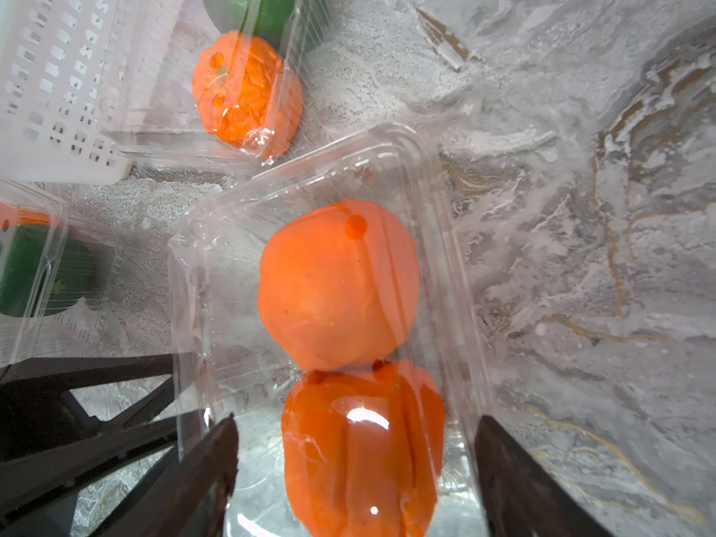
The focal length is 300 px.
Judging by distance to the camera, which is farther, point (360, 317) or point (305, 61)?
point (305, 61)

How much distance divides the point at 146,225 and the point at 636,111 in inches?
13.23

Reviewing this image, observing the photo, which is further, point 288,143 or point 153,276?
point 153,276

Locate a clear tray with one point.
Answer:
(219, 288)

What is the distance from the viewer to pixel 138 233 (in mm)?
260

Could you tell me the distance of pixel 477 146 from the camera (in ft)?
0.54

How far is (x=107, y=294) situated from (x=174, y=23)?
23.7 cm

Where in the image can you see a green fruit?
(274, 13)

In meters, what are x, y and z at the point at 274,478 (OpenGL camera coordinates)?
(-0.053, -0.124, -0.191)

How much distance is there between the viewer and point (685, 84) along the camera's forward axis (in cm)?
13.7

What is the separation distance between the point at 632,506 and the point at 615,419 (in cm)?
3.2

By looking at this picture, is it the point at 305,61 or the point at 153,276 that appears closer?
the point at 305,61

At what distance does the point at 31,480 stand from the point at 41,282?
167 mm

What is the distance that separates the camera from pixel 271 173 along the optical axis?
21.3 cm

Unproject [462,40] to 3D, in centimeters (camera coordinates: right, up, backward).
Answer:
(6.0, 12.3, -17.4)

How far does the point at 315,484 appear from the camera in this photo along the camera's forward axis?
0.355 feet

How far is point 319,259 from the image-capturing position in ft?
0.40

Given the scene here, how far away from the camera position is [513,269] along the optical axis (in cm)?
15.4

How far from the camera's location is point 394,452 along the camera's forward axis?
10.8 cm
